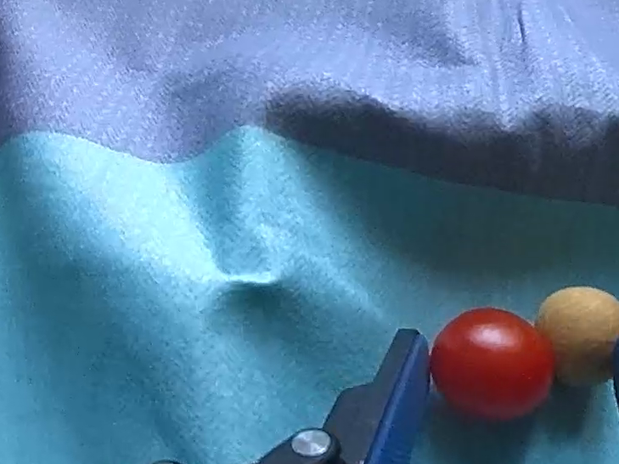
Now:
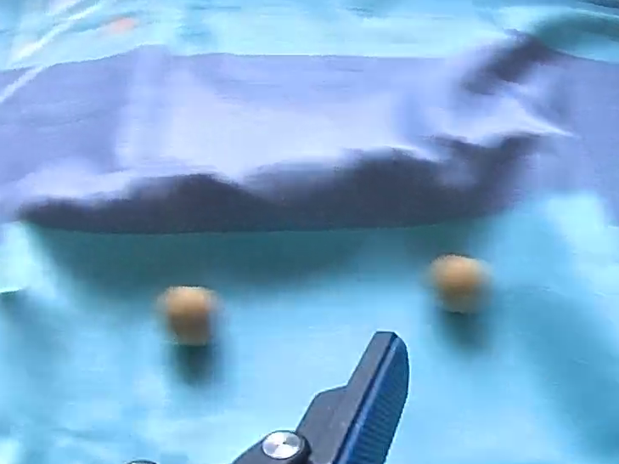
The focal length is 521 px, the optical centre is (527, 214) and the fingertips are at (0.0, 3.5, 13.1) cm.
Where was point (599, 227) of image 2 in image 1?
out of view
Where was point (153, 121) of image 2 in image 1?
out of view
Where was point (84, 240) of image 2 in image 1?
[403, 184]
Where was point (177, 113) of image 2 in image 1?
out of view
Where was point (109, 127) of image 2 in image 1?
out of view
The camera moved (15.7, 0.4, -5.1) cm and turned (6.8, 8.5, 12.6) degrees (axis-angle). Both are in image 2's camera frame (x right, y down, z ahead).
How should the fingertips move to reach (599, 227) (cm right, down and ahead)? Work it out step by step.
In image 1: out of view, so can't triangulate
Depth: about 25.5 cm
Right of the camera = (x - centre x) * depth / focal length = (599 - 527) * 25.5 / 521 = 3.5 cm
Down from the camera = (y - centre y) * depth / focal length = (227 - 214) * 25.5 / 521 = 0.6 cm
From the fingertips = (right, down, depth) - fingertips = (3.5, 0.6, 25.5) - (0.0, 3.5, 13.1) = (3.5, -2.9, 12.4) cm
Between the fingers? no
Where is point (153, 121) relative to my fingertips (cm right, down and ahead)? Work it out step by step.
In image 1: out of view, so can't triangulate
Depth: about 22.6 cm
Right of the camera: about -20.4 cm
Down from the camera: about -5.1 cm
From the fingertips = (right, down, depth) - fingertips = (-20.4, -5.1, 22.6) - (0.0, 3.5, 13.1) = (-20.4, -8.6, 9.5) cm
Between the fingers? no
